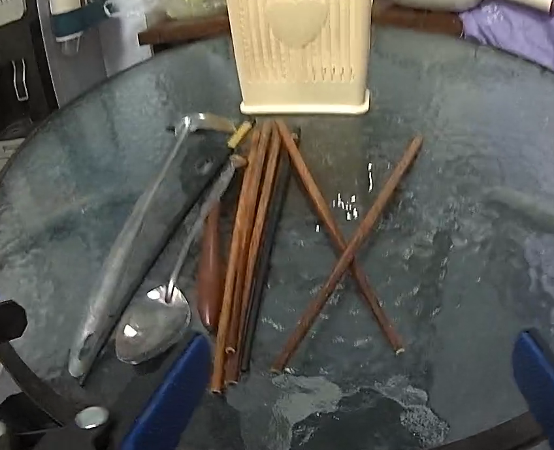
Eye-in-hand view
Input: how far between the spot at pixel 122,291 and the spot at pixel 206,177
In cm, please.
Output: About 10 cm apart.
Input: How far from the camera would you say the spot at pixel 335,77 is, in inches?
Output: Roughly 15 in from the viewpoint.
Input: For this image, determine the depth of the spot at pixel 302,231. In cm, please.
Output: Roughly 27 cm.
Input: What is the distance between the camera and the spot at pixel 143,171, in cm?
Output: Looks like 35 cm.
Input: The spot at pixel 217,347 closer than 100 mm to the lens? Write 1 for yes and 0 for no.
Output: 0
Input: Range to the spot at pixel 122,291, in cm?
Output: 24 cm, roughly.
